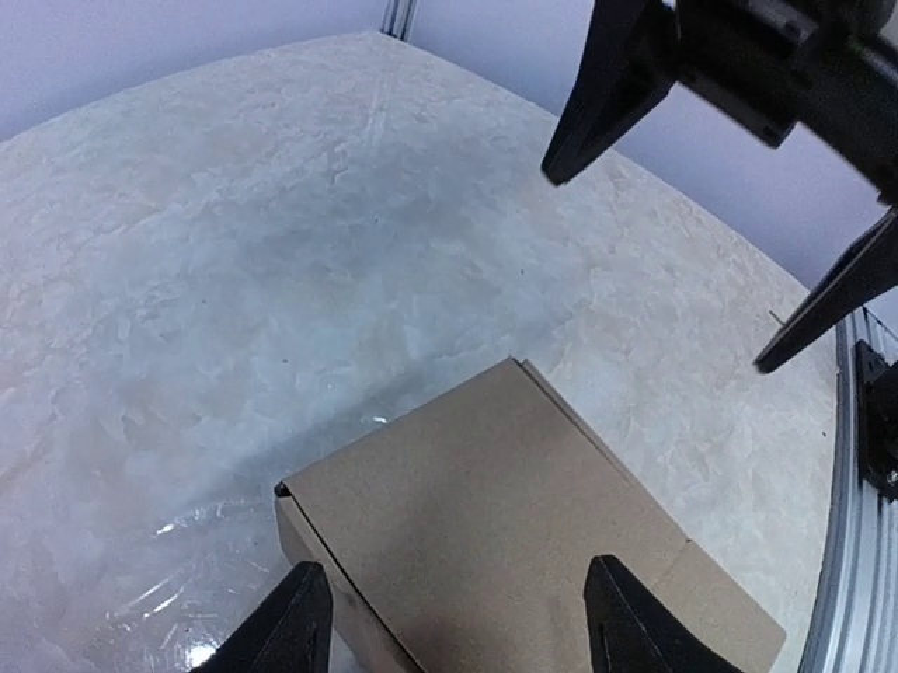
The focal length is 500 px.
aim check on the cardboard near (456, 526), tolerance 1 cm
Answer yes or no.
No

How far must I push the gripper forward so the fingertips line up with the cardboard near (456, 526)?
4.2 cm

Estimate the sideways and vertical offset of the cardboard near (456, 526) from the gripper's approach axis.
0.1 cm right / 2.9 cm down

